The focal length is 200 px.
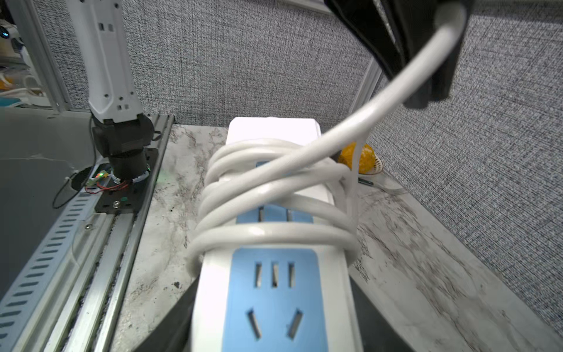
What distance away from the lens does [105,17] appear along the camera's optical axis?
0.263 m

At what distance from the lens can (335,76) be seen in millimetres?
785

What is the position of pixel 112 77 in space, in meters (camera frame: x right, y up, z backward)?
(-0.248, 0.133, -0.300)

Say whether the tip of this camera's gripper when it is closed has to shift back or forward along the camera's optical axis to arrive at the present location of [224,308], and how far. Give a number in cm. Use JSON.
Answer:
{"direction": "back", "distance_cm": 3.4}

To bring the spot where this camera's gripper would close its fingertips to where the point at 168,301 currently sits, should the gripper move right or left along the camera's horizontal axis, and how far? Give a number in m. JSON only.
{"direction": "left", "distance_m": 0.154}

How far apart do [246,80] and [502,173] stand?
0.741 meters

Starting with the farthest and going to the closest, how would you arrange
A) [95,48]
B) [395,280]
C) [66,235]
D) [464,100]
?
[464,100] → [395,280] → [66,235] → [95,48]

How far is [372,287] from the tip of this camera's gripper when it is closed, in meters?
0.360

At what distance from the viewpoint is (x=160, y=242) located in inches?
13.75

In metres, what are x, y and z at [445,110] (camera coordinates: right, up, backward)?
(0.491, 0.161, -0.561)

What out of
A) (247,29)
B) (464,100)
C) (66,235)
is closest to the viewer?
(66,235)

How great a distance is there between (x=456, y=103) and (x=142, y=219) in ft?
2.661

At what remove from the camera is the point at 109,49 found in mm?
281

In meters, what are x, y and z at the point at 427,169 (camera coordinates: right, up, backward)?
(0.463, 0.005, -0.593)

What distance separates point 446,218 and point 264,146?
25.99 inches

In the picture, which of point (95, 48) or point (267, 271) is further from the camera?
point (95, 48)

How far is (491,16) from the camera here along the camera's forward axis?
0.478 meters

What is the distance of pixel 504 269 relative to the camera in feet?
1.366

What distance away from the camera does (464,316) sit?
0.359 meters

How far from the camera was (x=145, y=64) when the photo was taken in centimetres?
61.6

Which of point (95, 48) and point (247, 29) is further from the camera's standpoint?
point (247, 29)

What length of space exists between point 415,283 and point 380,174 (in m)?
0.383

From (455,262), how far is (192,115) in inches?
34.35

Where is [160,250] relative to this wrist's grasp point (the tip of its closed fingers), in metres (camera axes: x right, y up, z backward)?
(-0.198, -0.077, -0.243)

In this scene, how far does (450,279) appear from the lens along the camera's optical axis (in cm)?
41.5

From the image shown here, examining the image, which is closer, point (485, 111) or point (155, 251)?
point (155, 251)

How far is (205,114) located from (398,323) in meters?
0.763
